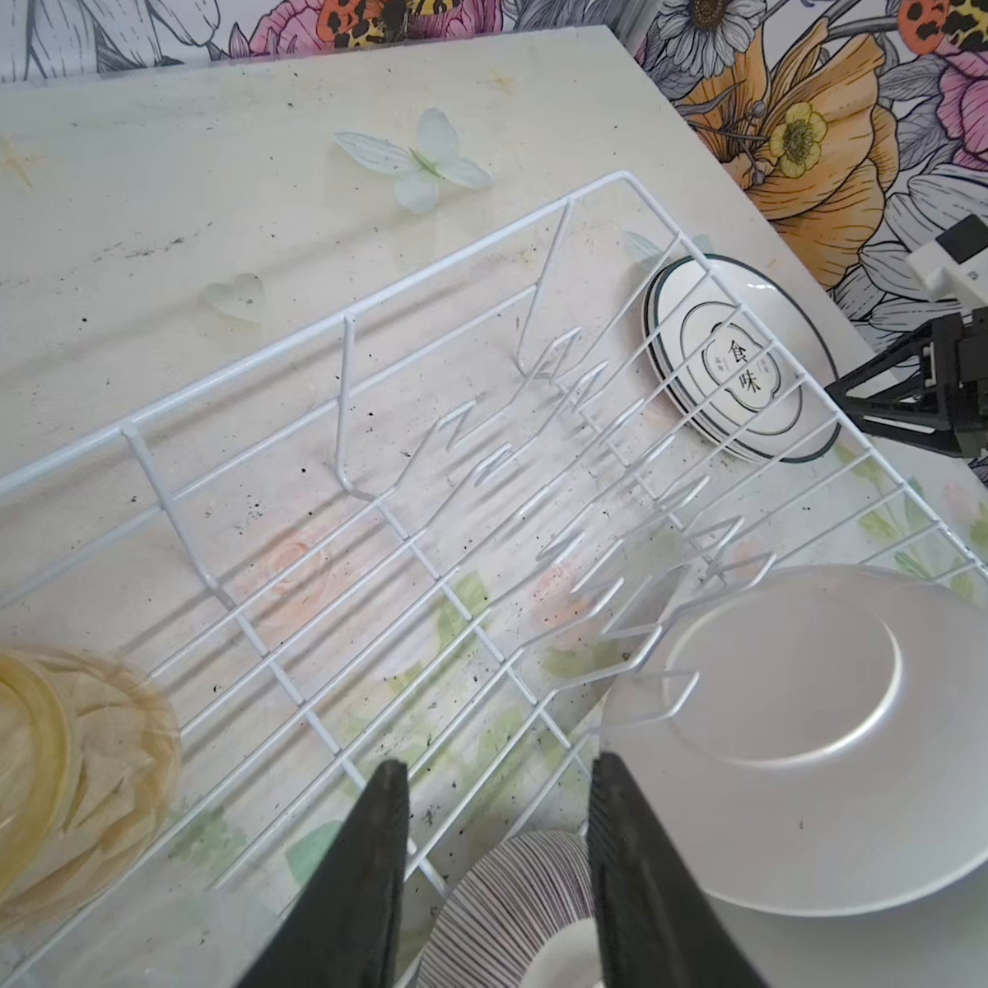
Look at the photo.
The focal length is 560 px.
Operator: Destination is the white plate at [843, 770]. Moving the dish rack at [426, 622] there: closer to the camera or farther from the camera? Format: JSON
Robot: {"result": "closer"}
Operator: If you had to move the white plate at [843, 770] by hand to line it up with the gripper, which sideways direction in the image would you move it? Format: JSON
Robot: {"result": "left"}
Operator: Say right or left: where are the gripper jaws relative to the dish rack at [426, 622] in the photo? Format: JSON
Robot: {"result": "right"}
